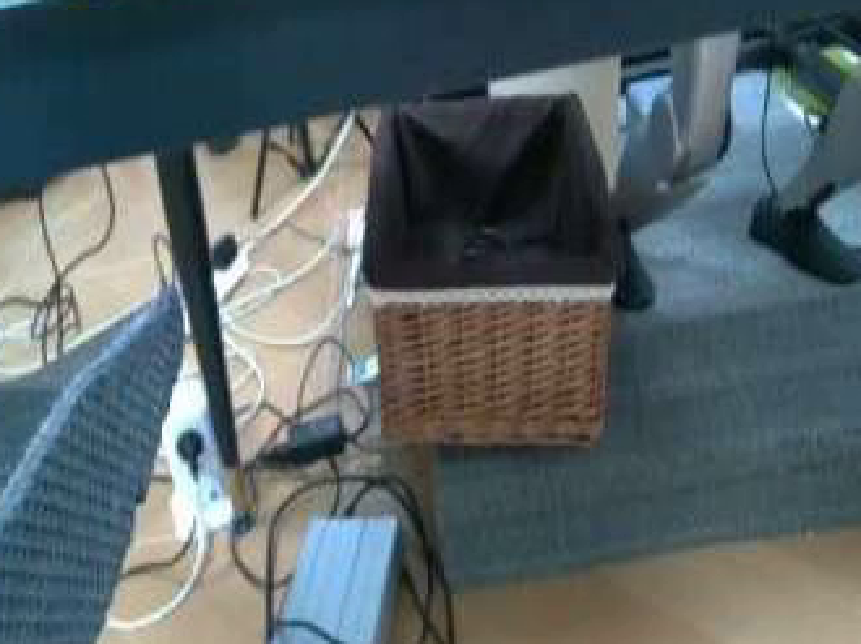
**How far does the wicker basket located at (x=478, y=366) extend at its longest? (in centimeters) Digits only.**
28.4

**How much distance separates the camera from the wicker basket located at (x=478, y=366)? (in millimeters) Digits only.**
1063

